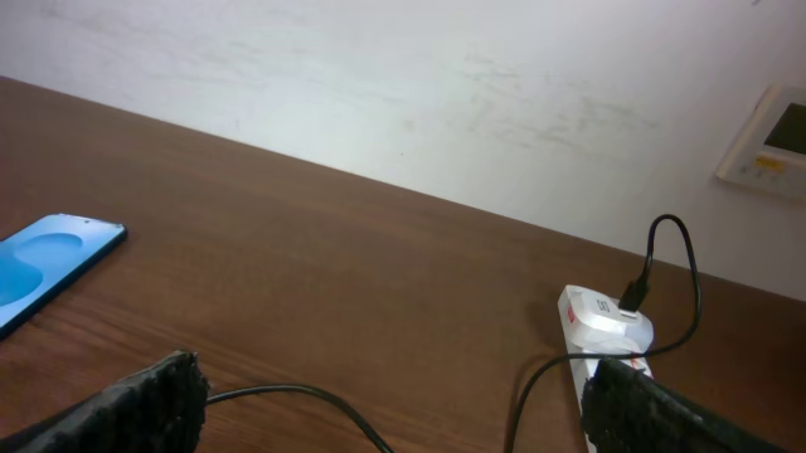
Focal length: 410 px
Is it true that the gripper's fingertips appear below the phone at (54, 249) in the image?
Yes.
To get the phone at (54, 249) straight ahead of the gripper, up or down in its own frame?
In gripper coordinates, pointing straight at the phone at (54, 249) requires the gripper to move down.
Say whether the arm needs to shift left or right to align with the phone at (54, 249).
With respect to the fingers, the phone at (54, 249) is located on the left.
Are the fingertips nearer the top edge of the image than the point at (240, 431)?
Yes.
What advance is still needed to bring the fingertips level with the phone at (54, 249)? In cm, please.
In the pointing direction, the distance still to close between the jaws and the phone at (54, 249) is 22.8 centimeters.
